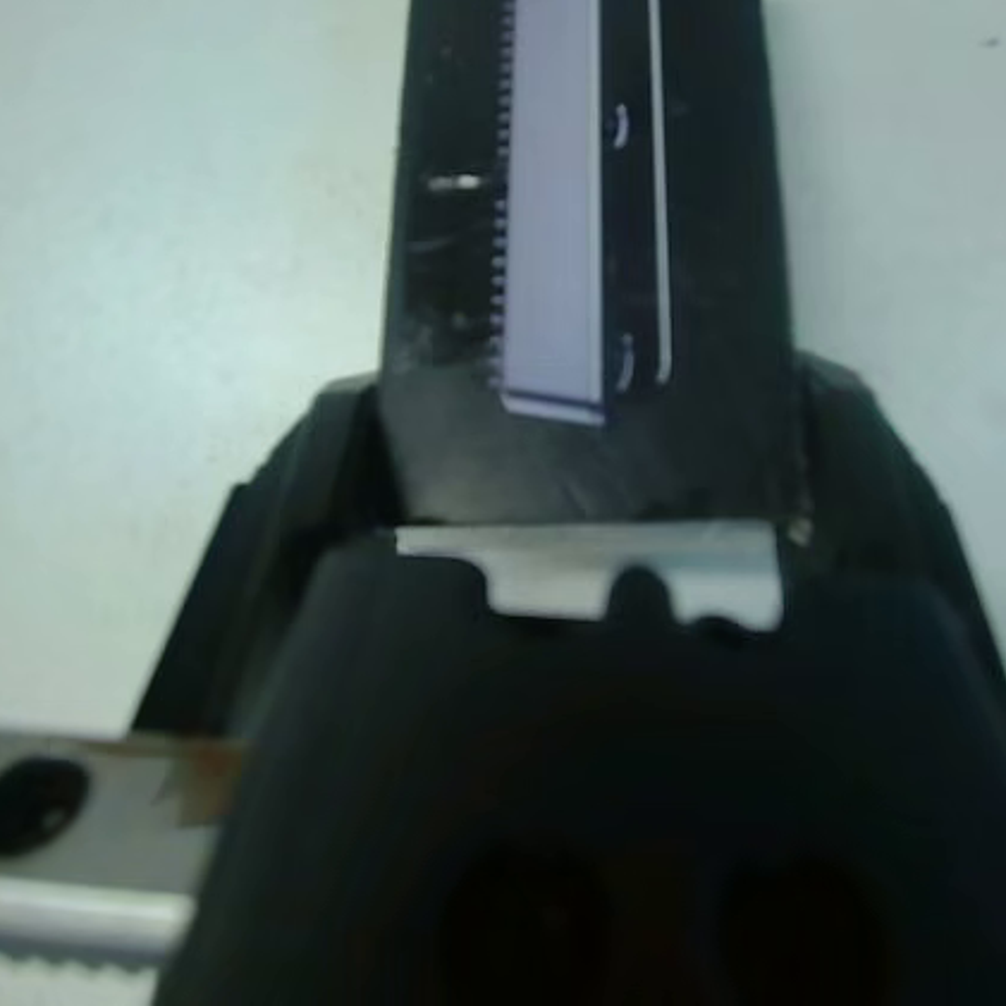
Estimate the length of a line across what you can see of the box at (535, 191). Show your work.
Physical size: about 5.6 cm
Opposite edges: (397, 191), (777, 191)
Size in the image = 777 - 397 = 380 px
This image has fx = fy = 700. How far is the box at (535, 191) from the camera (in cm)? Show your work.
Distance from the camera = focal length * physical size / size in the image = 700 * 5.6 / 380 = 10.3 cm
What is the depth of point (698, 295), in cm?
9.7
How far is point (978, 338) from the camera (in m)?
0.14
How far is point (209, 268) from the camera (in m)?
0.14
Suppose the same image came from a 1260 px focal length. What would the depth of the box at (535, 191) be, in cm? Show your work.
Distance from the camera = focal length * physical size / size in the image = 1260 * 5.6 / 380 = 18.6 cm
